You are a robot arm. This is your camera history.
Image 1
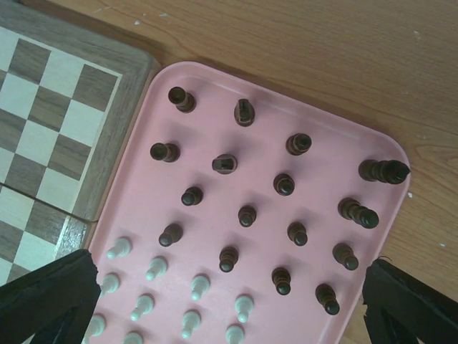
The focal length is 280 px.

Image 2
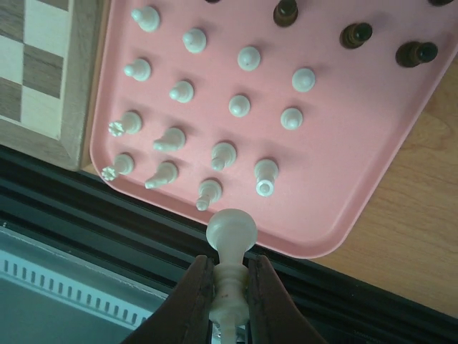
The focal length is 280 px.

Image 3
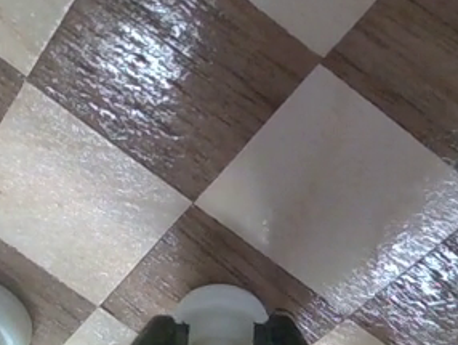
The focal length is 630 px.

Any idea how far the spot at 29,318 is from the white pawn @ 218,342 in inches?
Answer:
~1.6 in
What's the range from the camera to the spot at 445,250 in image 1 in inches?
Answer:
~8.8 in
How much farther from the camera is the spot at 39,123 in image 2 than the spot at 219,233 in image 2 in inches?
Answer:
~4.3 in
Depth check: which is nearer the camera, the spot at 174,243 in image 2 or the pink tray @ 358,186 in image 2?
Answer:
The pink tray @ 358,186 in image 2
